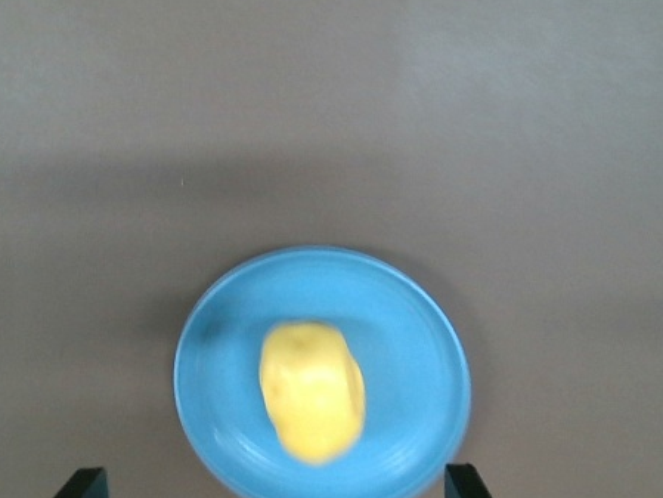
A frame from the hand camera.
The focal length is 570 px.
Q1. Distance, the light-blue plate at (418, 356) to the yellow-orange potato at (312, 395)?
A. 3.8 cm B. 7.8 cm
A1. B

